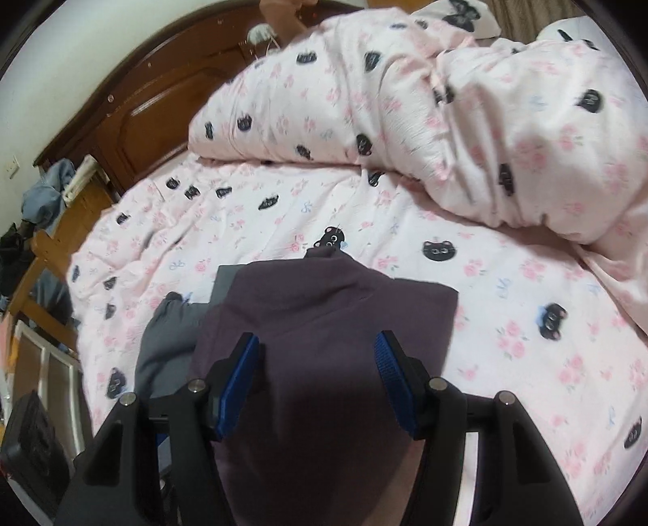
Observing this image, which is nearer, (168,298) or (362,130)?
(168,298)

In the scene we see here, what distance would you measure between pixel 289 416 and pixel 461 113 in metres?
0.268

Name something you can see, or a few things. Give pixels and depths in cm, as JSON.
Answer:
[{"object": "wooden headboard", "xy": [161, 105], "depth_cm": 65.6}, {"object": "purple cloth", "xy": [324, 307], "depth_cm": 14.3}]

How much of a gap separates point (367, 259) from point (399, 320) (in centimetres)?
9.5

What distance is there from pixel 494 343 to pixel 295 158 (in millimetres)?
352

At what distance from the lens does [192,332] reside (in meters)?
0.166

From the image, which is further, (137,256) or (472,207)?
(137,256)

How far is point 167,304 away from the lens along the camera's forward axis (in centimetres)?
18.5

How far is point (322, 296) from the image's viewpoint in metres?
0.145

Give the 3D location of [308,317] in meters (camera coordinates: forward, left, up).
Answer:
(0.141, 0.005, -0.026)

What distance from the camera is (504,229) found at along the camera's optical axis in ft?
0.648

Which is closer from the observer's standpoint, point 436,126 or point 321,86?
point 436,126

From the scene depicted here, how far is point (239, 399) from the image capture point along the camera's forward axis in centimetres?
8.0

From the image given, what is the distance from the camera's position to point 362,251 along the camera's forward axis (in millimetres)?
231

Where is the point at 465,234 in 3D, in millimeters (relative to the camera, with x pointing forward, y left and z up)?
(212, -146, 37)

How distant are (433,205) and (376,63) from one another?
7.09 inches

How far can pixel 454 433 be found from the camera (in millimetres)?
50

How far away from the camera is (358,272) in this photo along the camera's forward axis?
15.0cm
